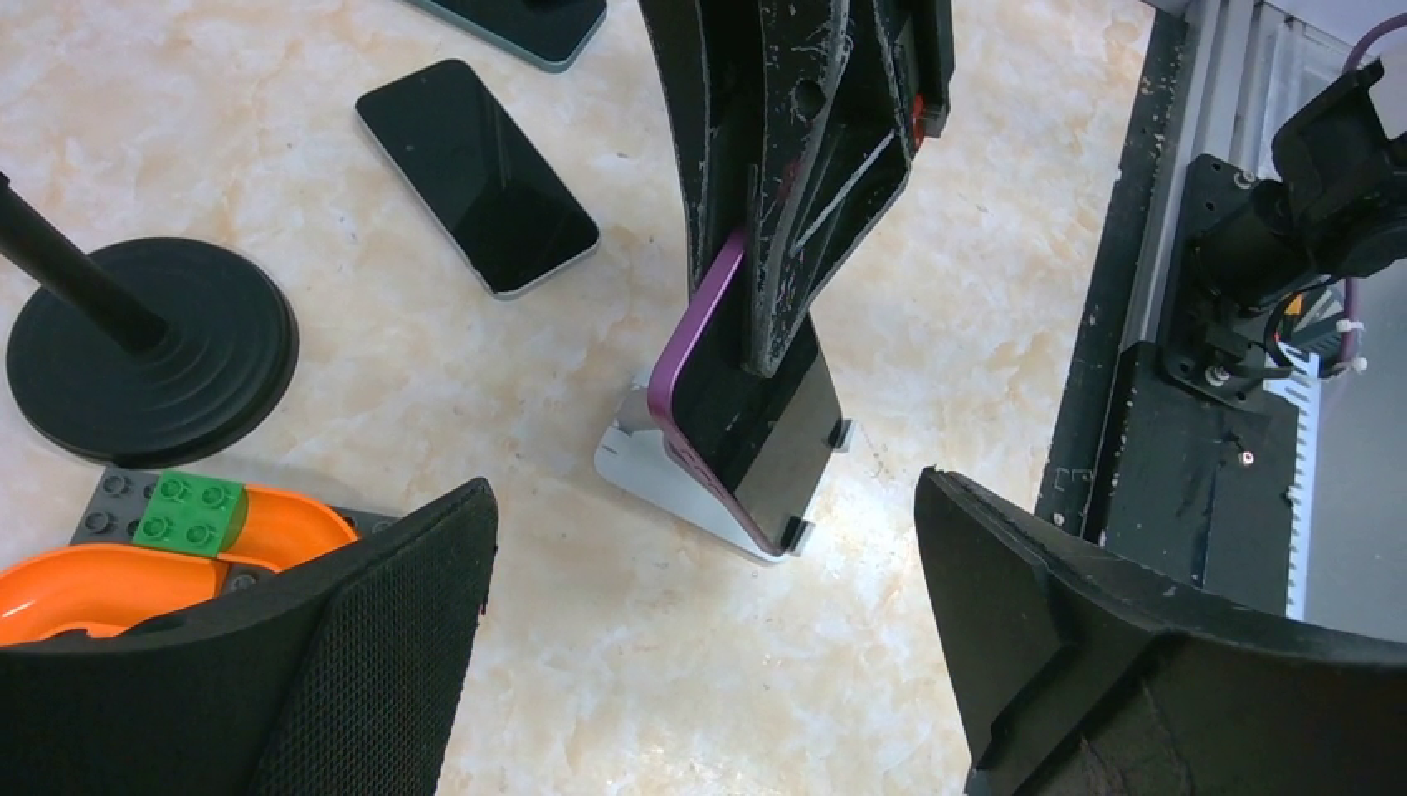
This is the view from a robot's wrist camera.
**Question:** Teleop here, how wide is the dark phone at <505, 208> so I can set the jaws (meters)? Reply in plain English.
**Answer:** Side to side, the width of the dark phone at <505, 208> is about 0.068 meters.

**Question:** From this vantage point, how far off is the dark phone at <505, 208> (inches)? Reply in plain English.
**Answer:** The dark phone at <505, 208> lies at roughly 15.4 inches from the camera.

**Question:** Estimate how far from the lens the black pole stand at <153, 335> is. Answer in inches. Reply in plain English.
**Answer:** The depth of the black pole stand at <153, 335> is 12.4 inches.

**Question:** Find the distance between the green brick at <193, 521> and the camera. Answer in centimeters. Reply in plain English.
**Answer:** Measured from the camera, the green brick at <193, 521> is 28.8 centimeters away.

